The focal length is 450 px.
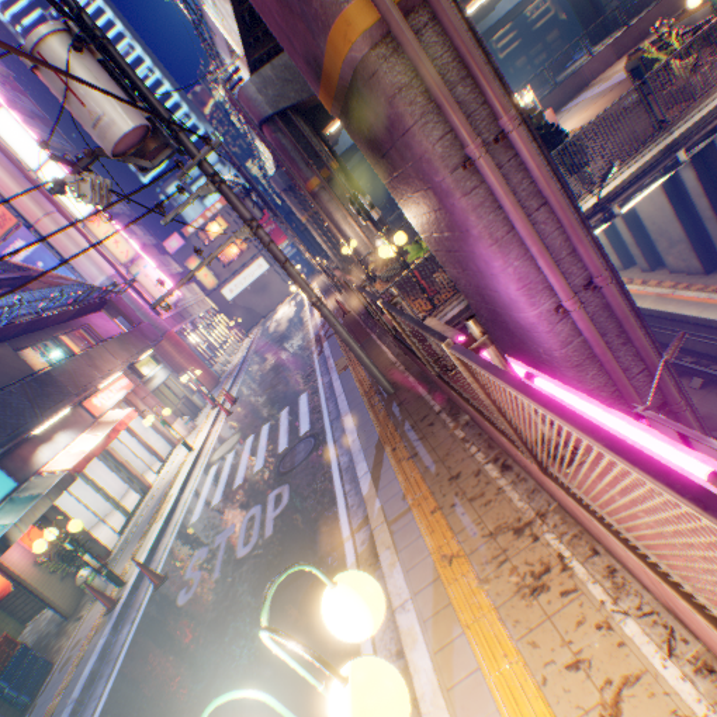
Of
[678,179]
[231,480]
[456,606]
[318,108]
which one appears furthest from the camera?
[318,108]

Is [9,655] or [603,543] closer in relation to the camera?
[603,543]

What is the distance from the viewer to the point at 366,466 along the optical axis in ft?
24.2

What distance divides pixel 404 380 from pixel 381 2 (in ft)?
19.8

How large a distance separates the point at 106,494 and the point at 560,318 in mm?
15061

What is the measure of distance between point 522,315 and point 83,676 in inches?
394

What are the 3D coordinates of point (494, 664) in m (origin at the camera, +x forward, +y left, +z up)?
(3.45, -1.05, -2.38)

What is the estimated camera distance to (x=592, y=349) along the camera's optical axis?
6.81 meters

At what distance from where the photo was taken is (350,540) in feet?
20.9

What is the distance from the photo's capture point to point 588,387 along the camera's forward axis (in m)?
7.30

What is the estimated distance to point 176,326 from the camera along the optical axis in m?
29.9

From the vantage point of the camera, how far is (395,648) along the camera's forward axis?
4.40 metres

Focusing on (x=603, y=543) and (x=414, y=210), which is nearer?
(x=603, y=543)

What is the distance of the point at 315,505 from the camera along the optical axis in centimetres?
789

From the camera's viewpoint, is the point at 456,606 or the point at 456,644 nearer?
the point at 456,644

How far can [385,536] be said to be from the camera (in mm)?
5578

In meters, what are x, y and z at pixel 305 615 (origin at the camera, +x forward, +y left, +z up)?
(5.71, 0.68, -3.32)

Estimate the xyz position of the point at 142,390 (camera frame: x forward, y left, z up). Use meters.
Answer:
(20.37, 9.87, -1.48)

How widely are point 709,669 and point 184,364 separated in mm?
28819

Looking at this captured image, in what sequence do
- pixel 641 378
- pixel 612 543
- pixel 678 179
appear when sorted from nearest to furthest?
pixel 612 543
pixel 641 378
pixel 678 179

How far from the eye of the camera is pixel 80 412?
1587 cm

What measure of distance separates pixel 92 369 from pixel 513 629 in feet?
55.4

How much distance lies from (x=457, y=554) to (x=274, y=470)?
6.77 m
